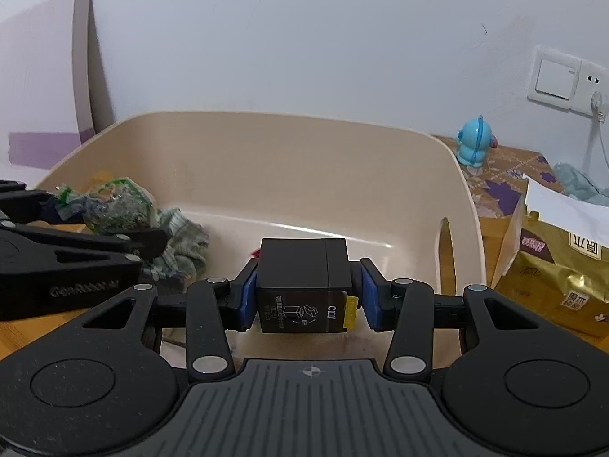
1. Would panning the wrist camera slightly left bring the blue figurine nearer the image centre?
no
2. If a spotlight crossed the photo starting at the right edge, would it light the blue figurine after or before lighting the centre?
before
